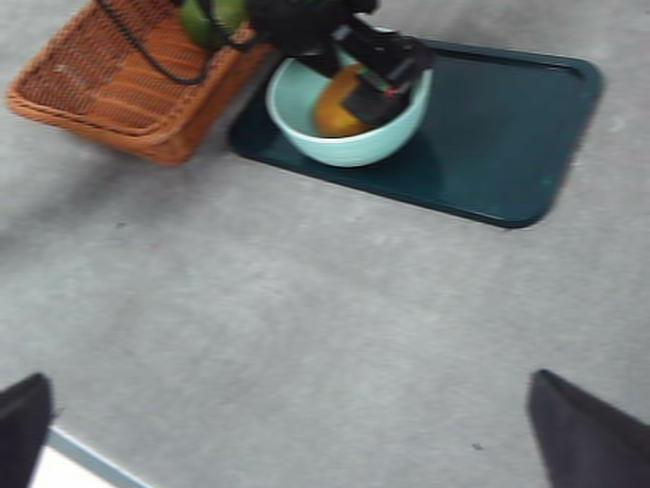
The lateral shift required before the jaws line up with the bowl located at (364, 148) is fifty-one millimetres right.
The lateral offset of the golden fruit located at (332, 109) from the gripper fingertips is thirty-one millimetres right.
